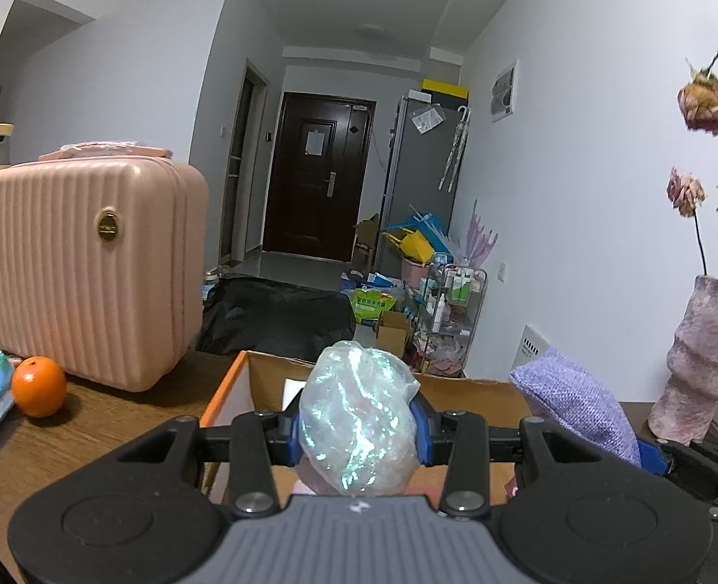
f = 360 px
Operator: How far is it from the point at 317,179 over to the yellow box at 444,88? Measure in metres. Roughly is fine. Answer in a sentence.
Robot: It comes to 2.2 m.
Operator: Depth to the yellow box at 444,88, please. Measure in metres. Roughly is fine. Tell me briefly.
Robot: Roughly 2.7 m.
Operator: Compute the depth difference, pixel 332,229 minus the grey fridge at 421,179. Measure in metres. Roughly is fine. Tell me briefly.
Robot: 1.9 m more distance.
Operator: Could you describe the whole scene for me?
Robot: A black and grey gripper is in the foreground, with a shiny wrapped bundle between its jaws and an open box behind it. A pale pink suitcase and an orange fruit sit on a wooden surface to the left, while a purple cloth and a vase with dried flowers are on the right. Further back, a white-walled hallway leads past a cluttered storage cart to a closed dark door.
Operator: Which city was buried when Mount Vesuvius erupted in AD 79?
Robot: Pompeii was buried by the eruption, along with nearby towns such as Herculaneum.
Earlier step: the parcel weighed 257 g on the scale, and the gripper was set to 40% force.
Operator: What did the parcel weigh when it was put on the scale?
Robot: 257 g
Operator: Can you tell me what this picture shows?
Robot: It shows a gripper holding a shiny, translucent bundle over an open cardboard box in a home, with a pink suitcase on the left and a hallway behind.
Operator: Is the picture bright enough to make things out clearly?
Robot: Yes, the room is evenly lit and most things are easy to make out, though the far end is a little dimmer.
